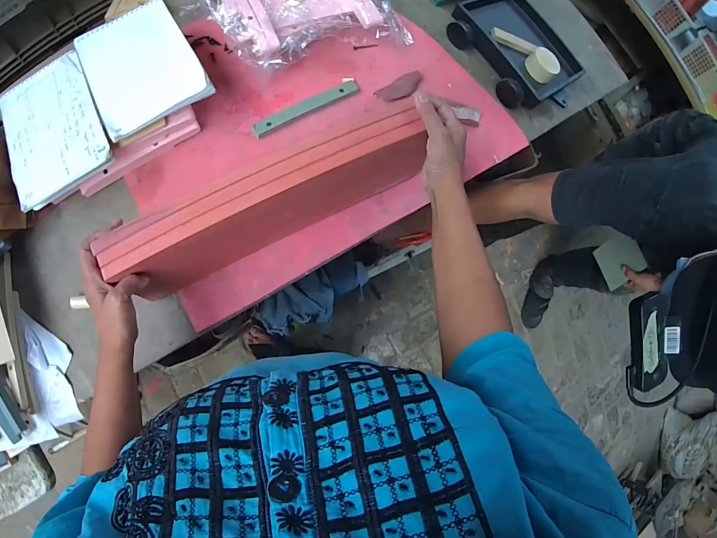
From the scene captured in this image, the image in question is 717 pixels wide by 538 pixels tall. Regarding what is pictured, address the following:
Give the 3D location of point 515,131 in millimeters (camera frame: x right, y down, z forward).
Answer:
(292, -239, 617)

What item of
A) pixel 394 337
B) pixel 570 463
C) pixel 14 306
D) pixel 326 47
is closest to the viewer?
pixel 570 463

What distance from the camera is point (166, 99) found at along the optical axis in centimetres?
40.1

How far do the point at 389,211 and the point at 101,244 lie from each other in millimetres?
386

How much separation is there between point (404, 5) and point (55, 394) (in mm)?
930

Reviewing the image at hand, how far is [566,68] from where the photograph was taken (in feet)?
2.001

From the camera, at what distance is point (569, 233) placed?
147.4 cm

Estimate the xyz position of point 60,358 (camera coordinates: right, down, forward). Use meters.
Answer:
(-0.427, 0.135, 0.423)

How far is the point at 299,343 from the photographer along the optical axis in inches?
46.59

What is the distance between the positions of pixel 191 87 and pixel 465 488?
49.2cm

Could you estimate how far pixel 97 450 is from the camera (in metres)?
0.295

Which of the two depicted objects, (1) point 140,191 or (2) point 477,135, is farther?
(2) point 477,135

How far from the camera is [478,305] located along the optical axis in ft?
1.231

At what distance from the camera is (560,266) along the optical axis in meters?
1.286

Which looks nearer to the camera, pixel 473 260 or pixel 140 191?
pixel 473 260

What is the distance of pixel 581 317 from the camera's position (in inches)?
58.32

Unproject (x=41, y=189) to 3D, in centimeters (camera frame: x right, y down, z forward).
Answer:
(-40.1, -10.7, 35.9)

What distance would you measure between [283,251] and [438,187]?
0.222m

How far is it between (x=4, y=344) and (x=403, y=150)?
2.008 ft

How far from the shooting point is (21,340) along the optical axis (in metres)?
0.400

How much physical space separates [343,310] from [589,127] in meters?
1.437

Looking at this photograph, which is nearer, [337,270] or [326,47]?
[326,47]

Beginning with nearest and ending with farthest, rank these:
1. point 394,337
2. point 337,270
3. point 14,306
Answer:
point 14,306 < point 337,270 < point 394,337
